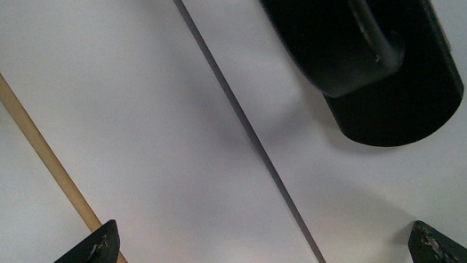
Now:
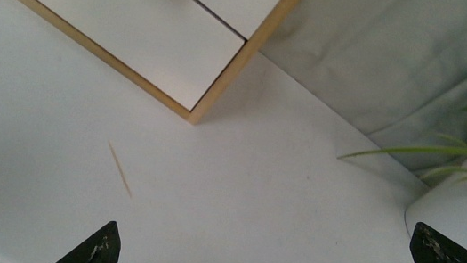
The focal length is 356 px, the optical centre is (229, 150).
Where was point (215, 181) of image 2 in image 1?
out of view
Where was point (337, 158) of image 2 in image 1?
out of view
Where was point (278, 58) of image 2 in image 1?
hidden
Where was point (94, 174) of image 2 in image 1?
out of view
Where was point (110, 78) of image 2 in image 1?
[25, 194]
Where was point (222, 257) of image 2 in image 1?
out of view
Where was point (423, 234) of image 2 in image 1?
on the gripper
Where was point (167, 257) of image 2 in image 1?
out of view
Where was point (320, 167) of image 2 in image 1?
out of view
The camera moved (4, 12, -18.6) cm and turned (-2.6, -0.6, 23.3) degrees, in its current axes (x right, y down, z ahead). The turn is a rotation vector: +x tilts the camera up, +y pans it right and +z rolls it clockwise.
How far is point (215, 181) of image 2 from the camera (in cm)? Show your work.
Match in image 1: out of view, so can't triangulate
Estimated depth: about 35.7 cm
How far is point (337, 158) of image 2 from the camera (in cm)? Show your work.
Match in image 1: out of view, so can't triangulate
Estimated depth: about 53.5 cm
